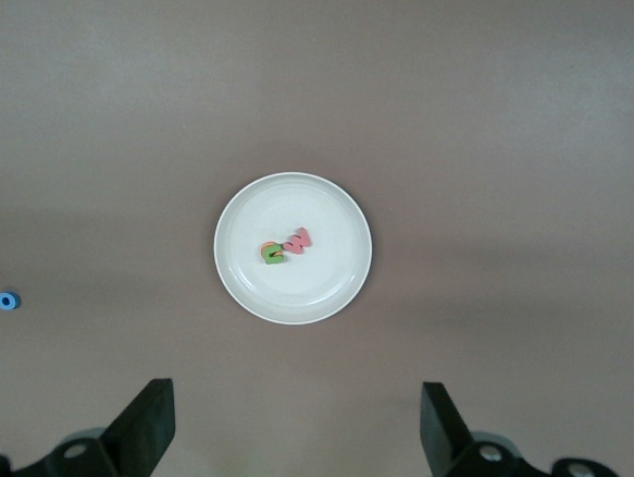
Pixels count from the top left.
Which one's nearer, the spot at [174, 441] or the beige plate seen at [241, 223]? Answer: It's the beige plate seen at [241, 223].
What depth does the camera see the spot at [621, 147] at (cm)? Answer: I'd estimate 51.6 cm.
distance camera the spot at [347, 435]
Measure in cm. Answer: About 61.6 cm from the camera.
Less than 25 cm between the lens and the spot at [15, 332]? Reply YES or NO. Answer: NO
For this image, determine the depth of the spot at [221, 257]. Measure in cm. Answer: 53.9 cm.
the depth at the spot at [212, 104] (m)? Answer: Depth: 0.515 m.
